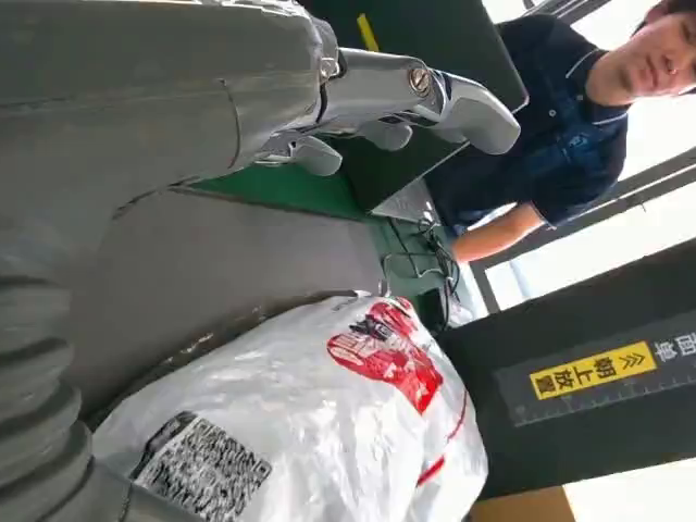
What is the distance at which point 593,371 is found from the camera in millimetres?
356

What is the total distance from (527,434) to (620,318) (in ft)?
0.421

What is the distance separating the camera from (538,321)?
0.384 metres

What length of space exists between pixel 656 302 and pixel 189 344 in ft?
1.086

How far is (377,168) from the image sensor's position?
584 millimetres

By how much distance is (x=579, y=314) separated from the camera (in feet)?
1.192

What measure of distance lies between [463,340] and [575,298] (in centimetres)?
11.0

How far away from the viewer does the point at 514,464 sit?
394 millimetres

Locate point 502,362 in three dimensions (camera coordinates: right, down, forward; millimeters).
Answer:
(139, 91, 403)

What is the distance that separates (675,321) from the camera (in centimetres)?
32.0

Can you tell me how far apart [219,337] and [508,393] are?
0.250m

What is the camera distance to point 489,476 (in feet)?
1.337

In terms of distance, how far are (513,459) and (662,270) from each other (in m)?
0.203

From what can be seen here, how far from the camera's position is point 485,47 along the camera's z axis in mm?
465

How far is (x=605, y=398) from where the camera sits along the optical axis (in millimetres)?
350

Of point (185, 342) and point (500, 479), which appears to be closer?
point (185, 342)

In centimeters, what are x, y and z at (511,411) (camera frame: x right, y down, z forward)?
(14.5, 13.3, 39.7)

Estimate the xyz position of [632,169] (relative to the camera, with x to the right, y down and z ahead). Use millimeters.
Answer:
(1329, -431, 2039)

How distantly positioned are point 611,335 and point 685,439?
9.0 centimetres
